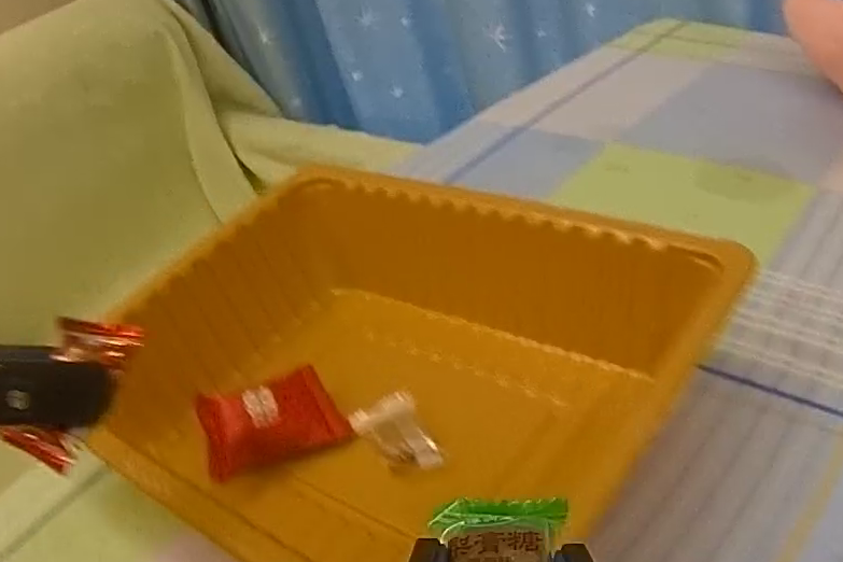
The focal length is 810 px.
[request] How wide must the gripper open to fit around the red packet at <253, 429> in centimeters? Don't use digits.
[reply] Four centimetres
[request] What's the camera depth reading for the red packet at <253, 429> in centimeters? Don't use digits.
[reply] Thirty-five centimetres
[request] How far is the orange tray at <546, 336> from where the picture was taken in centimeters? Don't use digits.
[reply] Thirty-nine centimetres
